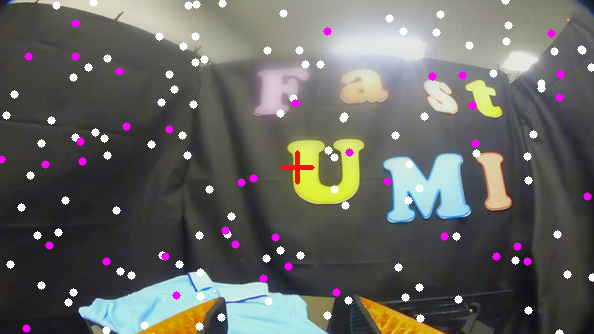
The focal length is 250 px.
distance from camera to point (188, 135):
110.2 cm.
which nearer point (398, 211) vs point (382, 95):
Point (398, 211).
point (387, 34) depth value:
226.1 cm.
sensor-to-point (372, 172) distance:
101.1 cm.
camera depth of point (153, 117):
95.1 cm.
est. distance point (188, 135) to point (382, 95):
92.6 cm.
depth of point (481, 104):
102.5 cm.
